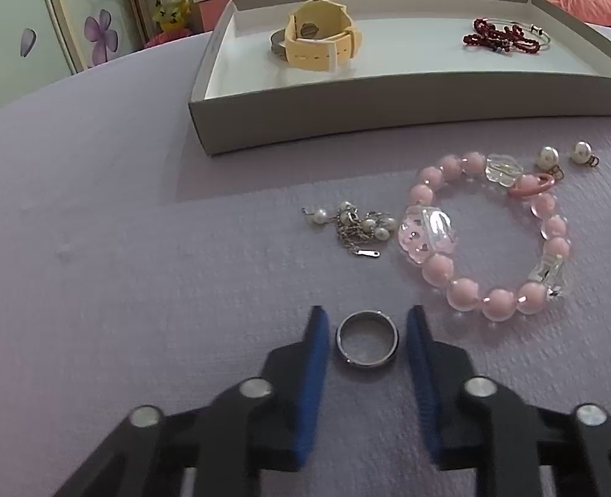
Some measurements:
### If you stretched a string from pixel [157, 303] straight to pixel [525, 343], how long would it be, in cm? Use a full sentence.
The 3D distance between pixel [157, 303] and pixel [525, 343] comes to 14.4 centimetres.

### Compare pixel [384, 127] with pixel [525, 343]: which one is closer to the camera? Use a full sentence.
Of pixel [384, 127] and pixel [525, 343], the camera is closer to pixel [525, 343].

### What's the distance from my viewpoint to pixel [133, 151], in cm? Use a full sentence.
In camera coordinates, pixel [133, 151] has a depth of 21.3 centimetres.

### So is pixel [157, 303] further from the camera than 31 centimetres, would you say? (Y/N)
N.

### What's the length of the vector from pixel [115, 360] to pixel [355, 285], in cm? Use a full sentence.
The real-world distance between pixel [115, 360] and pixel [355, 285] is approximately 10.3 centimetres.

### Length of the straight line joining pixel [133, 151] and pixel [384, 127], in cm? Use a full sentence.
The Euclidean distance from pixel [133, 151] to pixel [384, 127] measures 15.5 centimetres.

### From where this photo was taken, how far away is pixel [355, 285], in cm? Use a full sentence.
Along the camera's viewing axis, pixel [355, 285] is 13.9 centimetres out.

